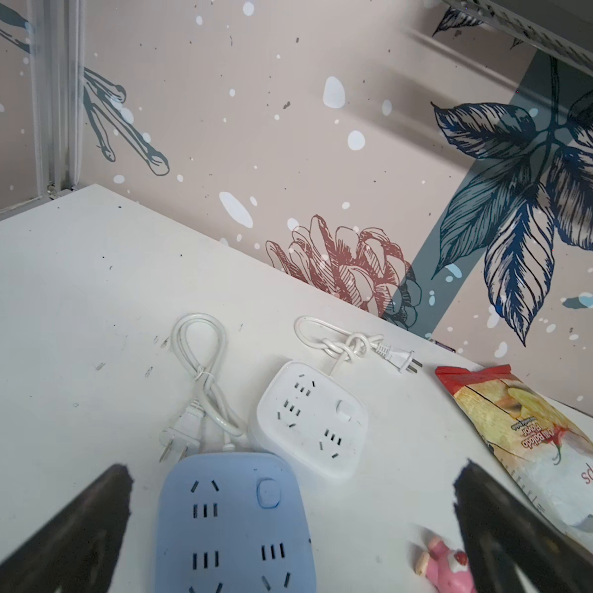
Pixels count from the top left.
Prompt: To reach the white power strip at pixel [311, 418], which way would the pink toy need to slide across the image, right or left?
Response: left

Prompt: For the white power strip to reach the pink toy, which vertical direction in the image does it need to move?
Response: down

